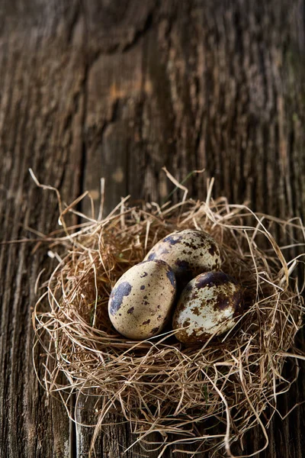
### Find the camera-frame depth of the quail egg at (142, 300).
32 cm

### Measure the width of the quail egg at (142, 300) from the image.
2 cm

